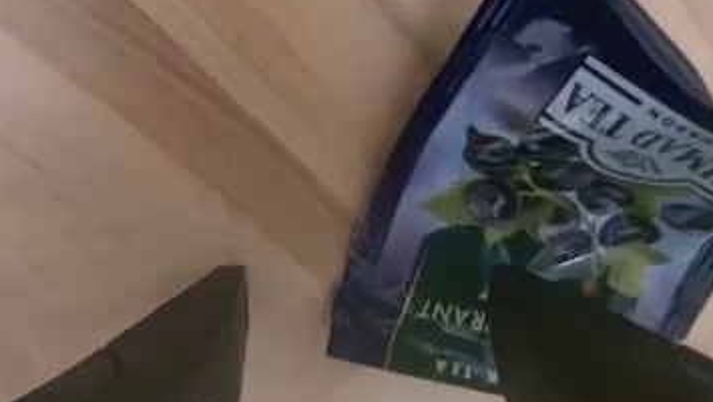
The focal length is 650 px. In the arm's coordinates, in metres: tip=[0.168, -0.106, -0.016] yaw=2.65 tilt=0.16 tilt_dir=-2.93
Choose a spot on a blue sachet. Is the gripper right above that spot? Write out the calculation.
Blue sachet: at (557, 226)
Spot straight below the gripper: (373, 291)
Error right in the image ≈ 0.027 m
Error up in the image ≈ 0.013 m
Image right, in the arm's axes = (cos(yaw), sin(yaw)) = (cos(2.65), sin(2.65)) = (-0.882, 0.472)
Image up, in the arm's axes = (-sin(yaw), cos(yaw)) = (-0.472, -0.882)
Move = error right × image right + error up × image up = 0.027 × (-0.882, 0.472) + 0.013 × (-0.472, -0.882) = (-0.030, 0.001) m
New position = tip + move = (0.168, -0.106) + (-0.030, 0.001) = (0.138, -0.105) m
Length of the move = √((-0.030)² + 0.001²) = 0.030 m
Lined up (within 0.02 m)? 0.030 ≥ 0.02, so no
